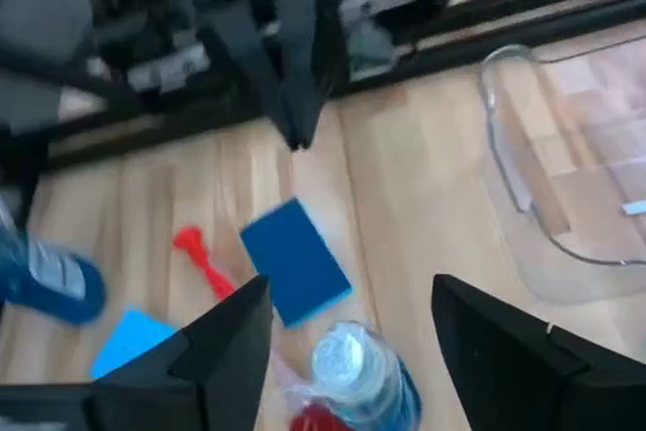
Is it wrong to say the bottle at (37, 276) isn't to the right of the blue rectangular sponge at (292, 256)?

No.

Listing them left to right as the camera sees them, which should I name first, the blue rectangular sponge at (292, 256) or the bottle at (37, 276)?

The bottle.

